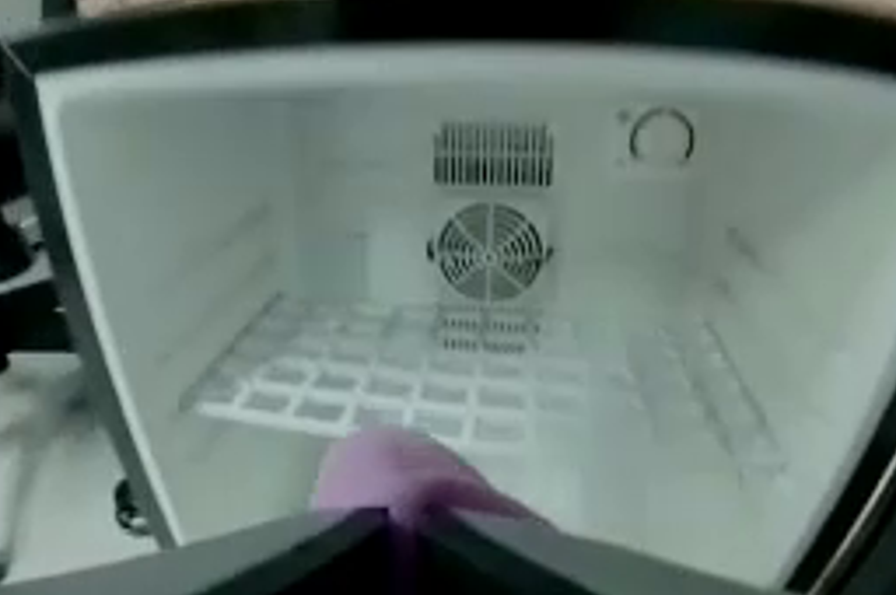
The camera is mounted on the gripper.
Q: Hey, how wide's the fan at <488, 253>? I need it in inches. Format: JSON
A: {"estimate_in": 3.3}
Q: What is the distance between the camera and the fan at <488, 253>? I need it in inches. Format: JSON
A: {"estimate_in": 16.0}
